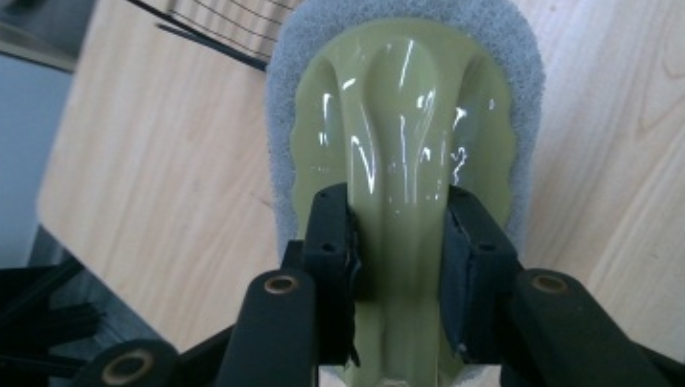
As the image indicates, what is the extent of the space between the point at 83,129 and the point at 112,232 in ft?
0.372

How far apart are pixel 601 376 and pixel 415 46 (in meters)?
0.066

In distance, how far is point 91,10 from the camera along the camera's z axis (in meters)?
1.390

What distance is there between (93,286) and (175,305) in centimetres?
122.4

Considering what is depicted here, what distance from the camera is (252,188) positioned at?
316 mm

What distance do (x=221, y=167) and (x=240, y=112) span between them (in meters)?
0.046

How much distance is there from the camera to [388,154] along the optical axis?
0.291 ft

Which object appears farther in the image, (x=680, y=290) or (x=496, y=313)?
(x=680, y=290)

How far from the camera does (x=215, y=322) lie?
1.083 ft

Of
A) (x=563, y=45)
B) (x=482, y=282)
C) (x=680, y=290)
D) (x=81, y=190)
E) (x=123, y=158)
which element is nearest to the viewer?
(x=482, y=282)

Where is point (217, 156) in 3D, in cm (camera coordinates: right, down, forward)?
(-9.9, -3.0, 33.4)

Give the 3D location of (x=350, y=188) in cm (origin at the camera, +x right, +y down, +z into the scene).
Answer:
(0.2, -0.1, 9.2)

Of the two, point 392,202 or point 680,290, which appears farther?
point 680,290

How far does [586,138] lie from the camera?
0.704 ft

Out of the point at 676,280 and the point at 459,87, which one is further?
the point at 676,280

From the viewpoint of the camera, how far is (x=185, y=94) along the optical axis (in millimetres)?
353

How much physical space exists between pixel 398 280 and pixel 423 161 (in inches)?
1.05

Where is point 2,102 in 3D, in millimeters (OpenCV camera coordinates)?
(-934, -251, 1154)

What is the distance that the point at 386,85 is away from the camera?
0.088 metres

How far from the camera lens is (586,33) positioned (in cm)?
21.7

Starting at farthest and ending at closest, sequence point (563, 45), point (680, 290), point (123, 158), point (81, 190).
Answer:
point (81, 190)
point (123, 158)
point (563, 45)
point (680, 290)

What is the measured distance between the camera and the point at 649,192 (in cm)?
20.0

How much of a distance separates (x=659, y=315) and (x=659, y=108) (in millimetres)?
101
